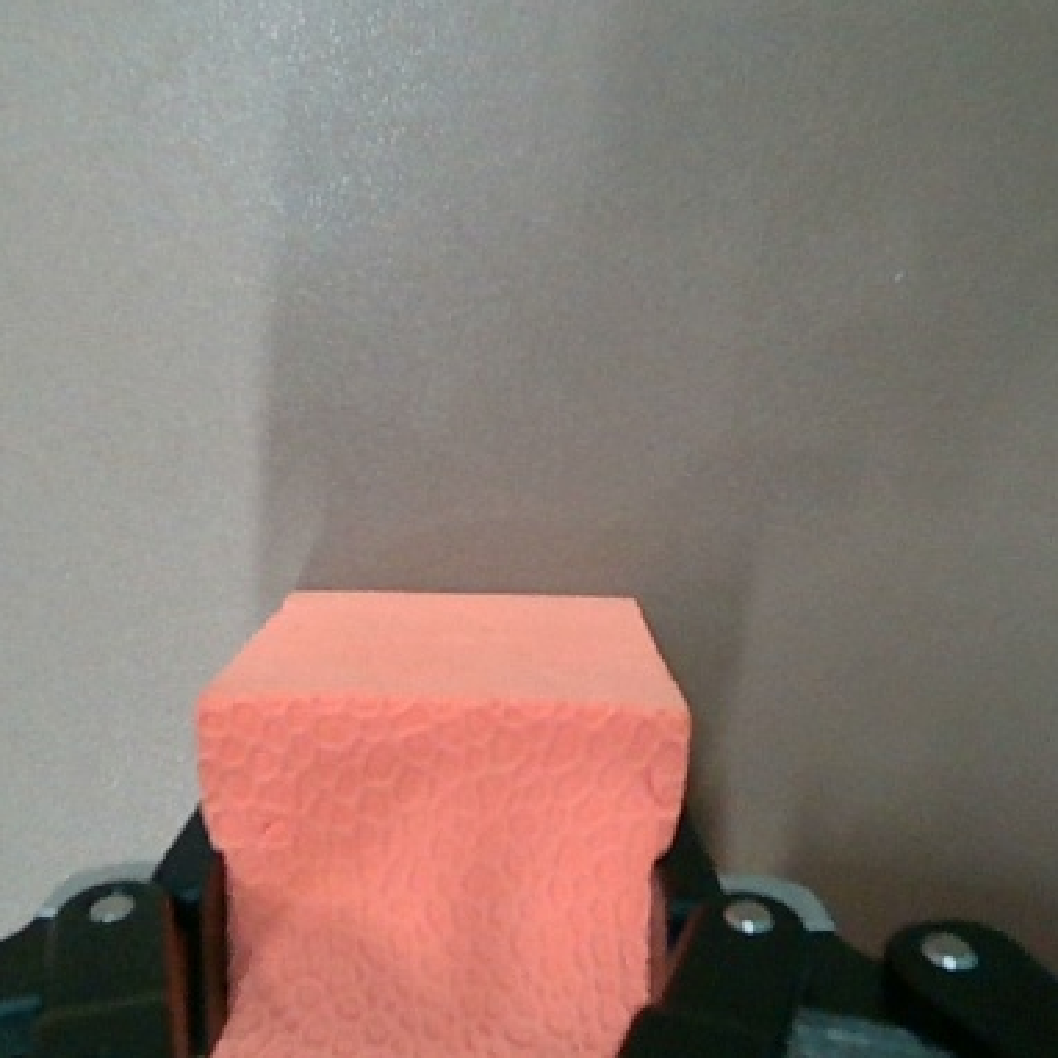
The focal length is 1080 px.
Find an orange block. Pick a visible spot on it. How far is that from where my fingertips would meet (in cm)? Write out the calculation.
Where the fingertips would meet: pixel (451, 849), depth ≈ 16.4 cm
Orange block: pixel (444, 776), depth ≈ 12.4 cm
Forward = object depth - fingertip depth = 12.4 - 16.4 = -4.0 cm
Right of the fingertips ≈ 0.2 cm
Down from the fingertips ≈ -2.4 cm
Total distance = √(forward² + right² + down²) = √((-4.0)² + 0.2² + (-2.4)²) = 4.7 cm
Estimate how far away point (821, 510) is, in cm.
18.3
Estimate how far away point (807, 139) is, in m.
0.179
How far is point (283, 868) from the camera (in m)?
0.125
